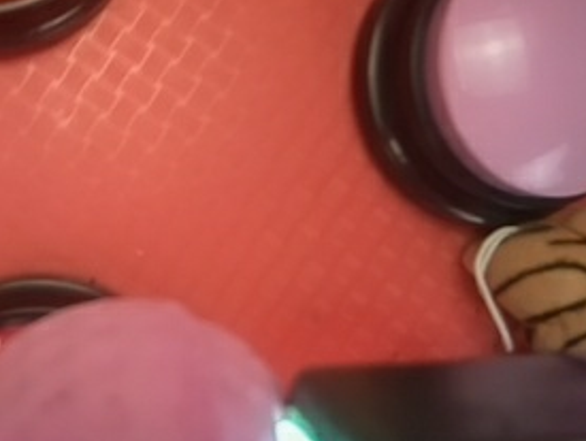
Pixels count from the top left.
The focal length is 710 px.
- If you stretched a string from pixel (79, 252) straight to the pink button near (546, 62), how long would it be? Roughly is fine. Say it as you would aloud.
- Five inches
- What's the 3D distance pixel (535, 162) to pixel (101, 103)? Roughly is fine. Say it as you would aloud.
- Five inches
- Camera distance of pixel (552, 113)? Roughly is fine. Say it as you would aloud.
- Eight inches
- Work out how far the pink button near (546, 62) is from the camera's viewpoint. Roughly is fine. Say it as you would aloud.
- Eight inches
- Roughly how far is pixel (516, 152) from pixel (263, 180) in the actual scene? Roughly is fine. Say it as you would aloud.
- Three inches
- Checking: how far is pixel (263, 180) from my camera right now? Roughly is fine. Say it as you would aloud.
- Nine inches
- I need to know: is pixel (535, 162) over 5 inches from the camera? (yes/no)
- Yes
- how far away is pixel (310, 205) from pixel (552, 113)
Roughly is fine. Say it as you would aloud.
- Three inches
